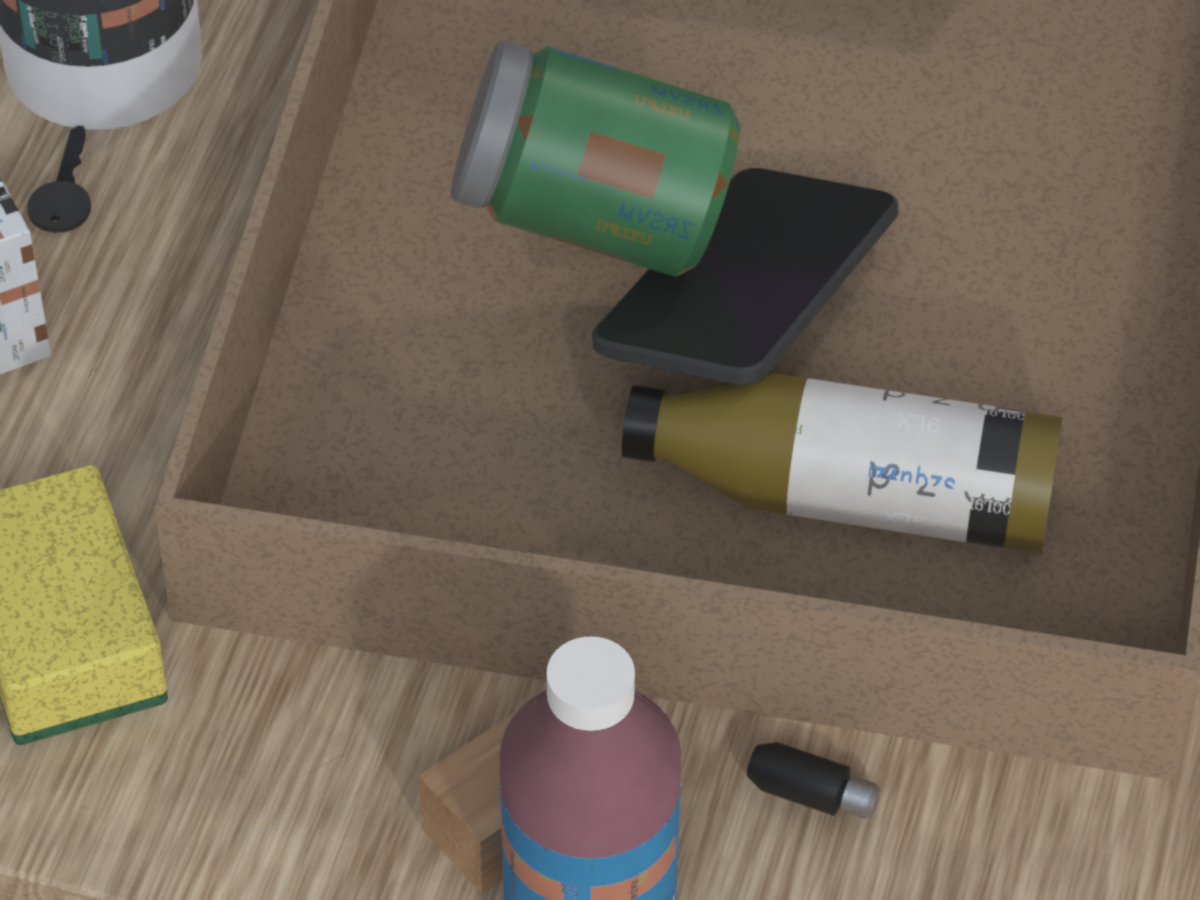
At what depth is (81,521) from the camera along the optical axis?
5.028ft

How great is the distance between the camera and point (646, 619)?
1.49 metres

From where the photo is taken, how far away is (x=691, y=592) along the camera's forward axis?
4.822 ft

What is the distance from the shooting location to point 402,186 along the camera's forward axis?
168.9 centimetres

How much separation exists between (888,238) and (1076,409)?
0.12 meters

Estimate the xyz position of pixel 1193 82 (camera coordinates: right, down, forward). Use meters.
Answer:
(0.263, -0.163, 1.729)

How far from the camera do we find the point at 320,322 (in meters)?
1.64

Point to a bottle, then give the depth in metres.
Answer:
(590, 785), 1.347 metres

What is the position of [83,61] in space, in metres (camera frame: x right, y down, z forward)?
(-0.222, -0.167, 1.679)

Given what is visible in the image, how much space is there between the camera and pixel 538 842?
4.495 ft

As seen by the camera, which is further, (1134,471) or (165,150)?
(165,150)

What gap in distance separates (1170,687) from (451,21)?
1.613ft

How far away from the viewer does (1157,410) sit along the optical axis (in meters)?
1.61

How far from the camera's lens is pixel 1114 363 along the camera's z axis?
163.1cm

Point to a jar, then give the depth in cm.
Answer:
[597, 157], 155.7 cm

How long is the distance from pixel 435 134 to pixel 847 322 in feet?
0.68

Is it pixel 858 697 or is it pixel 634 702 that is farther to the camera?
pixel 858 697

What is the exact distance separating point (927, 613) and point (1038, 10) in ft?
1.11

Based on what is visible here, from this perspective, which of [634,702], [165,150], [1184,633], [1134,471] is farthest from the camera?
[165,150]
